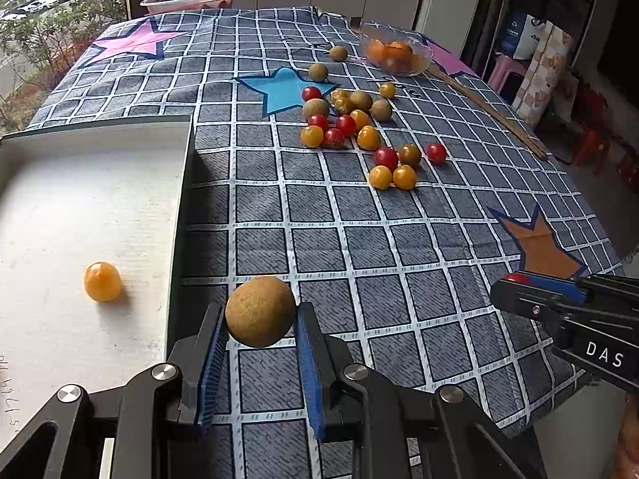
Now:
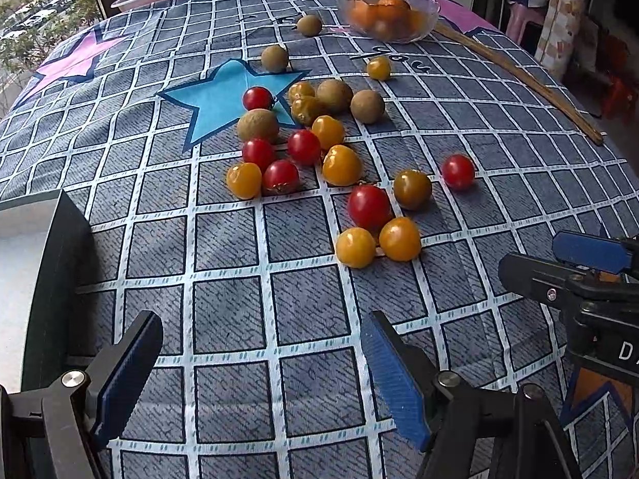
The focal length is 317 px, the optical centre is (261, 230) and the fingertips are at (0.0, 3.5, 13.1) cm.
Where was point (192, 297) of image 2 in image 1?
[286, 192]
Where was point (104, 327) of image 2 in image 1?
[220, 206]
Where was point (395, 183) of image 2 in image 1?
[400, 151]
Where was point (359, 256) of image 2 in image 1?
[382, 181]
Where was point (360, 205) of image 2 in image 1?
[381, 157]
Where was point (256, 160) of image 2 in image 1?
[320, 126]
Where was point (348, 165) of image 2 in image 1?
[374, 137]
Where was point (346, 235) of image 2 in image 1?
[375, 169]
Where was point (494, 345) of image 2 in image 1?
[463, 241]
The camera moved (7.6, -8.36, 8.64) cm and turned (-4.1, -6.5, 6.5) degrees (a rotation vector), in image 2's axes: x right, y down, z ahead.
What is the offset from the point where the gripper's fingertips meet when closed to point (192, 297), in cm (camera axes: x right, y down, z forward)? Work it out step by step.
Same point in image 1: (286, 192)
Lens distortion: small
Without the rotation = (286, 192) rotated by (4.1, 6.5, -6.5) degrees = (317, 163)
Disparity in y = 163 - 297 = -134 px
Pixels from centre = 163 - 230 = -67 px
Depth = (focal length * move down - pixels from centre * move ahead) / disparity = (317 * (-8.36) - (-67) * 8.64) / (-134) = (-2650.12 - (-578.88)) / (-134) = -2071.24 / (-134) = 15.5 cm
Right of the camera ~ -3.5 cm
Down from the camera ~ 3.4 cm
Offset = (right, down, depth) - fingertips = (-3.5, 3.4, 15.5) - (0.0, 3.5, 13.1) = (-3.5, -0.1, 2.4) cm
Is that point where the fingertips would close? no
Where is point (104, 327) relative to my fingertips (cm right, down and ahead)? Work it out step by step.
Same point in image 1: (220, 206)
Lens distortion: too large to triangulate
Depth by eye ~ 14.7 cm
Right of the camera ~ -8.3 cm
Down from the camera ~ 5.1 cm
Offset = (right, down, depth) - fingertips = (-8.3, 5.1, 14.7) - (0.0, 3.5, 13.1) = (-8.3, 1.6, 1.6) cm
Is that point where the fingertips would close? no
